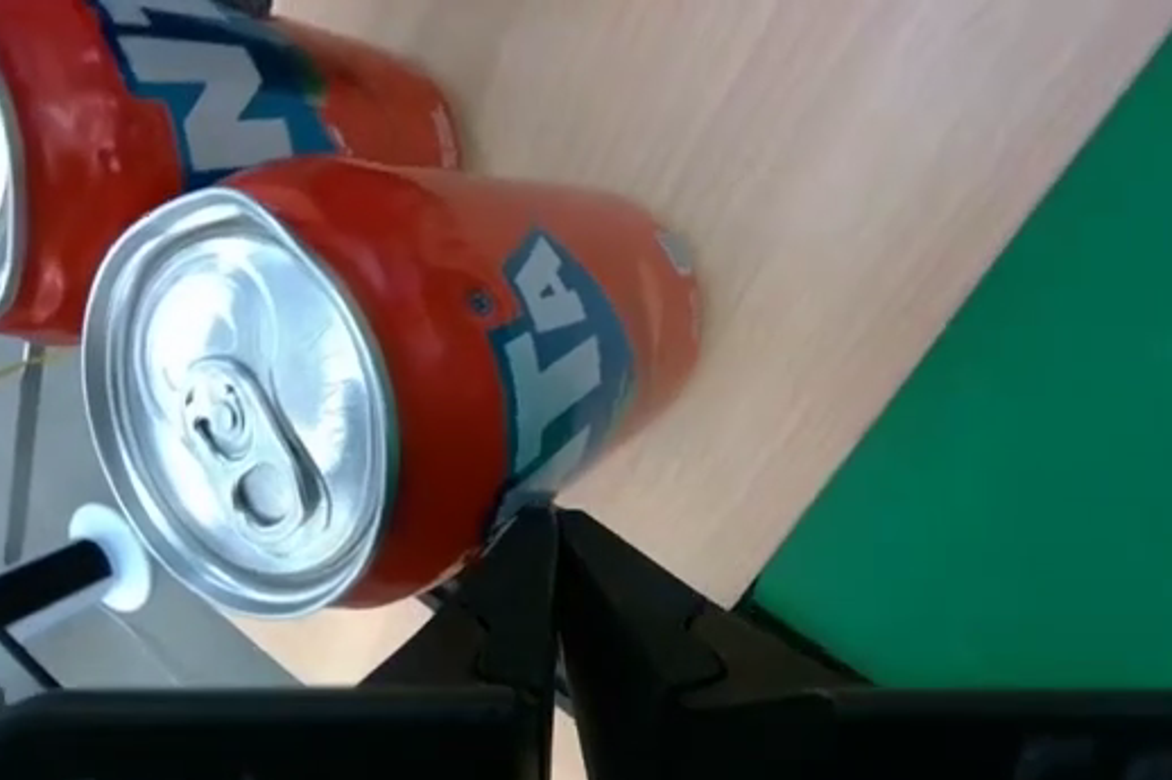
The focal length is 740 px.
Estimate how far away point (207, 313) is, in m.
0.095
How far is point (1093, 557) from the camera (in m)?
0.192
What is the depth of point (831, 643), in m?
0.227
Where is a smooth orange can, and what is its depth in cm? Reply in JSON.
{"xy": [426, 324], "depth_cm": 8.9}
